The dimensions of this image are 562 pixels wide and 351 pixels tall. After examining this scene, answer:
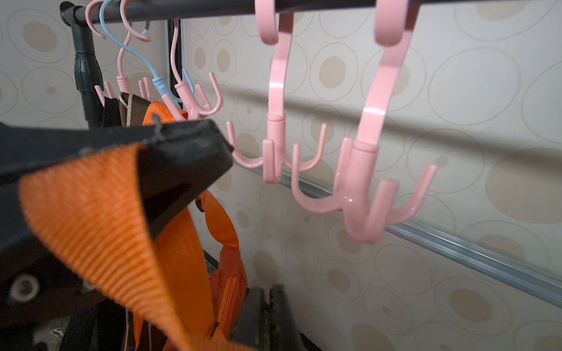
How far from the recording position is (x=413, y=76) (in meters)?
0.40

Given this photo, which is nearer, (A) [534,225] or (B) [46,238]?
(B) [46,238]

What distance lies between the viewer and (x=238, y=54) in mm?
602

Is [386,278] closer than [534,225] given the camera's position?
No

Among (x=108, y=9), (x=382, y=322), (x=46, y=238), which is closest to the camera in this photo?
(x=46, y=238)

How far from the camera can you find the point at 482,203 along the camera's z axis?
0.39 meters

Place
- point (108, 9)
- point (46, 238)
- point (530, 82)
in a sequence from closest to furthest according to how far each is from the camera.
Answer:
point (46, 238), point (108, 9), point (530, 82)

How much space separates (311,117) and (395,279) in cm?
36.9

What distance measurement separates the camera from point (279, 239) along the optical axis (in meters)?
0.69

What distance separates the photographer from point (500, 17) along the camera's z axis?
32.7 cm

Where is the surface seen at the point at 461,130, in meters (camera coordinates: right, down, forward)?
(0.283, -0.067, 0.384)

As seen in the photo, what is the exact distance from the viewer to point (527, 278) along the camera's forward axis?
0.37 metres

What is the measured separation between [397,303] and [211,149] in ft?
1.94

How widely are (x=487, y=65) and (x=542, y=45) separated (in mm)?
53

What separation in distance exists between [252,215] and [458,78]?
57.1cm

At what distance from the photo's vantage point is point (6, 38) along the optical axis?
1.468ft

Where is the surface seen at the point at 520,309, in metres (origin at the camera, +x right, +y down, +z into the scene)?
(0.379, 0.198, 0.403)

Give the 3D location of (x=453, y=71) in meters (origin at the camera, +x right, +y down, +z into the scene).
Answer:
(0.264, -0.150, 0.369)

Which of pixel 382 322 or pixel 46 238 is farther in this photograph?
pixel 382 322

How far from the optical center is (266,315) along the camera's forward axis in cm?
8.1

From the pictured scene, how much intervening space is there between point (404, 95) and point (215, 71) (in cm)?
50.4

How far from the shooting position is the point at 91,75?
1.050 ft

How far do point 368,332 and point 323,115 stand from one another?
49.1 centimetres
